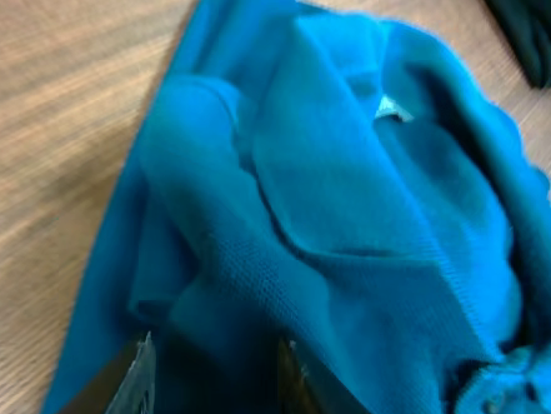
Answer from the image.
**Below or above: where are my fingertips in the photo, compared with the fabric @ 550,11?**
In the photo, the fingertips are below the fabric @ 550,11.

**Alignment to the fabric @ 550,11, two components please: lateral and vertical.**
Jog 29.7 cm right and 7.0 cm up.

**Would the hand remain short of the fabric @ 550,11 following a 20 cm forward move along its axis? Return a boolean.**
true

